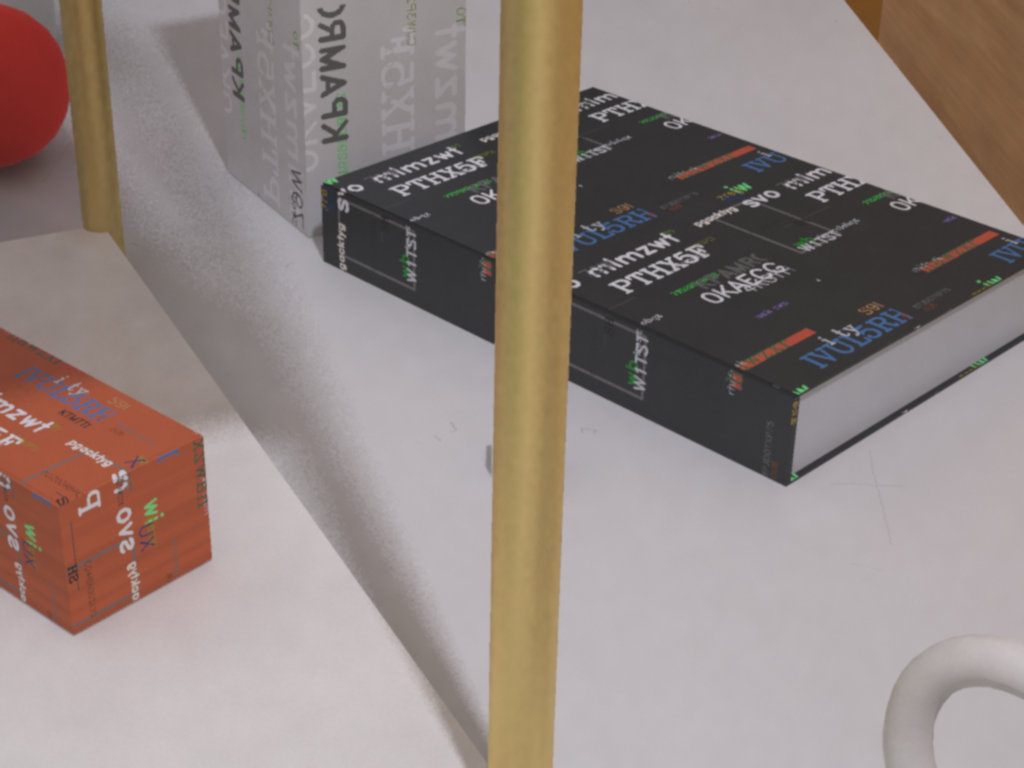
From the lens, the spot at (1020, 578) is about 49.0 cm away.
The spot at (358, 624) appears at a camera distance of 44.3 cm.
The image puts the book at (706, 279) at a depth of 57.5 cm.
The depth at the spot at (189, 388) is 54.1 cm.
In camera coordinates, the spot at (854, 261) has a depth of 58.9 cm.
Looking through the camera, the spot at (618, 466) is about 53.5 cm away.
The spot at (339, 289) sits 63.2 cm from the camera.
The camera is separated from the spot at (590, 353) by 56.7 cm.
